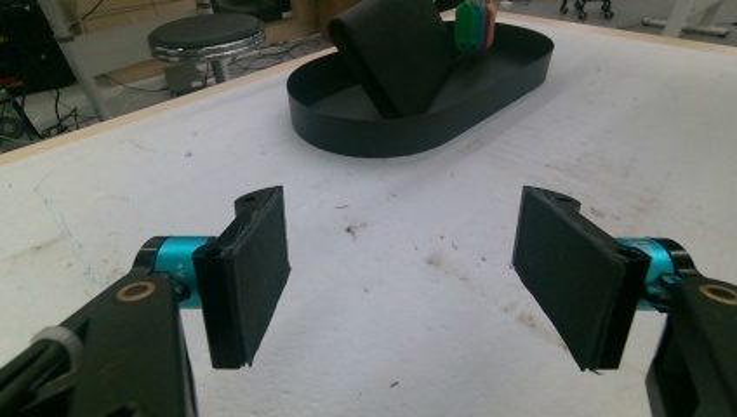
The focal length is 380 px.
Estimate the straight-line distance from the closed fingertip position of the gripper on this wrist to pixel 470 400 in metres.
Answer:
0.077

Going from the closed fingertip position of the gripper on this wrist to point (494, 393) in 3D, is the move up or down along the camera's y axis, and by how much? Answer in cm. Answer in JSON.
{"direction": "down", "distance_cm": 6.4}

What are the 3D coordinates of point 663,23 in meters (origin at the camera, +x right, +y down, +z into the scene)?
(1.995, -1.256, 2.538)

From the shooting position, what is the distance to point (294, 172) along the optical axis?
0.265 meters

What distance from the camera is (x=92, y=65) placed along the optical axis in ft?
4.622

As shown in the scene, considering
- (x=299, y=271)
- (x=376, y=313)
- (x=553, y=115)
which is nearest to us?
(x=376, y=313)

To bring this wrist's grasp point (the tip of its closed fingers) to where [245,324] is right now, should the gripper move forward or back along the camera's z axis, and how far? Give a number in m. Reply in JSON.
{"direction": "back", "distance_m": 0.038}

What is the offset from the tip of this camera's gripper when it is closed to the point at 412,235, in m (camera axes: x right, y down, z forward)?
(0.015, 0.008, 0.099)

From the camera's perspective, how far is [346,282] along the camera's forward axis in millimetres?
189

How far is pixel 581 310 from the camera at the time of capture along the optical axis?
82 millimetres

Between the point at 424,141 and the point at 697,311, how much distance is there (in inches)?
8.77

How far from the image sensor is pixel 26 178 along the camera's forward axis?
0.273 meters

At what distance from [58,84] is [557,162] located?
218.5cm

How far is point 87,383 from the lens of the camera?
0.048m

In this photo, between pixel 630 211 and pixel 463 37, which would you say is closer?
pixel 630 211

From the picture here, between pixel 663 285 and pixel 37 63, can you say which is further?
pixel 37 63

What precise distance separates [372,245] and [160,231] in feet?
0.415

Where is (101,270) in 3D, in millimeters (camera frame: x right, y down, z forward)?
(-143, 33, 200)

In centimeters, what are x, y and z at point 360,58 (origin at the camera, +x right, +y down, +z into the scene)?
(-0.6, -11.0, 27.5)

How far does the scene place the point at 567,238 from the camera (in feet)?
0.287

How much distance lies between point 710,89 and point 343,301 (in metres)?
0.403

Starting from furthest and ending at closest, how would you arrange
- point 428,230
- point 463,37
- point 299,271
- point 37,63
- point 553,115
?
point 37,63 > point 463,37 > point 553,115 > point 428,230 > point 299,271

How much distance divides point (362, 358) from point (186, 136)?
9.76 inches

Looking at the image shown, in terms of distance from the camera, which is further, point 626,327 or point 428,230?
point 428,230

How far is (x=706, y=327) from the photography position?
59 mm

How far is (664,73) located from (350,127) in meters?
0.348

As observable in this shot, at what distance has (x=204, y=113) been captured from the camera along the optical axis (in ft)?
1.139
